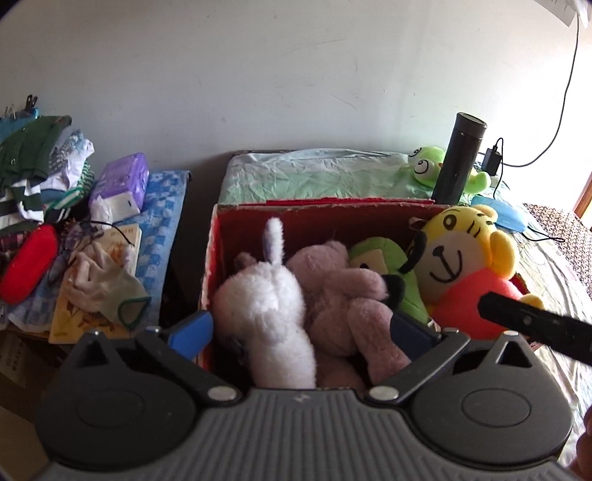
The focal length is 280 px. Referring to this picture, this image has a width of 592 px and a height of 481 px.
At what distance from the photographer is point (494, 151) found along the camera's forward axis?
58.0cm

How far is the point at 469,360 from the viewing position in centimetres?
8.1

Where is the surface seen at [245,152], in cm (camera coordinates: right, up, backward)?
(-14.9, 23.1, -64.6)

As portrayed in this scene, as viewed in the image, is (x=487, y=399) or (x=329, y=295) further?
(x=329, y=295)

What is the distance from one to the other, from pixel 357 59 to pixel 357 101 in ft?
0.36

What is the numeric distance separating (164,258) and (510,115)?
1.01 m

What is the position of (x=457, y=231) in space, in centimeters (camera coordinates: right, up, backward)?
(15.3, 1.4, -24.8)

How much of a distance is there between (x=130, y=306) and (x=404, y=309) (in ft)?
1.04

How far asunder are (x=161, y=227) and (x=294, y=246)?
0.28 meters

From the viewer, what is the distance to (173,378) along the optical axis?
0.07 meters

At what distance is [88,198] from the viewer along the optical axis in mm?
442

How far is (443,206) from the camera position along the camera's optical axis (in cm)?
29.3

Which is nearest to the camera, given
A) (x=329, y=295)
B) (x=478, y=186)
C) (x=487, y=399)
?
(x=487, y=399)

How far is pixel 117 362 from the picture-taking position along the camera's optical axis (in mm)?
64

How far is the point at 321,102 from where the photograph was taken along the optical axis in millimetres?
588

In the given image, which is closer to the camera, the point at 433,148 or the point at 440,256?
the point at 440,256

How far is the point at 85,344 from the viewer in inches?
2.70

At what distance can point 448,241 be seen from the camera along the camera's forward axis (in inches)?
9.84

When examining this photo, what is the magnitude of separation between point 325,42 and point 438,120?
37.4 cm

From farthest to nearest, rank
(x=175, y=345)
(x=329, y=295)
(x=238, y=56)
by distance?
1. (x=238, y=56)
2. (x=329, y=295)
3. (x=175, y=345)

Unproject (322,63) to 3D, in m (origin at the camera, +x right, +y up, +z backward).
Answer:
(0.038, 0.409, -0.521)

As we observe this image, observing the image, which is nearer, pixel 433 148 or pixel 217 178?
pixel 433 148

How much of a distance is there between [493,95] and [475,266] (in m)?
0.70
